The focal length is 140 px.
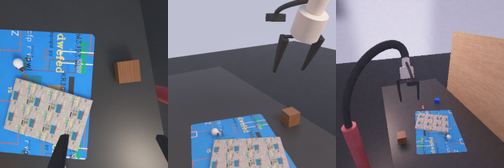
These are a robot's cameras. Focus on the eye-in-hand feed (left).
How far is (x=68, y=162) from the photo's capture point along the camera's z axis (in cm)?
39.4

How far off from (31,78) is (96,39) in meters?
0.206

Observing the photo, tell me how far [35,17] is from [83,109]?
27.8 cm

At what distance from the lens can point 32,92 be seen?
0.375 m

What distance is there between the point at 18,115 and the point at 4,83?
0.099 metres

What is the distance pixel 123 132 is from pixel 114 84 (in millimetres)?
135

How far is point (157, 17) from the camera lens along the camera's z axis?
3.555 feet

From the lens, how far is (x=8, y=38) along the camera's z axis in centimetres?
37.8

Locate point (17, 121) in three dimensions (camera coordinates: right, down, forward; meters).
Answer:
(-0.184, 0.104, 0.385)

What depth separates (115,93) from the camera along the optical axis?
368 millimetres

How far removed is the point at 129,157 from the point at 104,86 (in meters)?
0.213

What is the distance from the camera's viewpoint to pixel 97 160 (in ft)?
1.270

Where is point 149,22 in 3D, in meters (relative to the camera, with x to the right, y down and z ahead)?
(0.531, -0.500, 1.091)

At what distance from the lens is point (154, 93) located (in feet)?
1.180

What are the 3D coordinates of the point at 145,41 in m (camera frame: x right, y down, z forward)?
(0.160, -0.111, 0.351)

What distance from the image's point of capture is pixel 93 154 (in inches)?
15.22

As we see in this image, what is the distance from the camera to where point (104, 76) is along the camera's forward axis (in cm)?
36.6
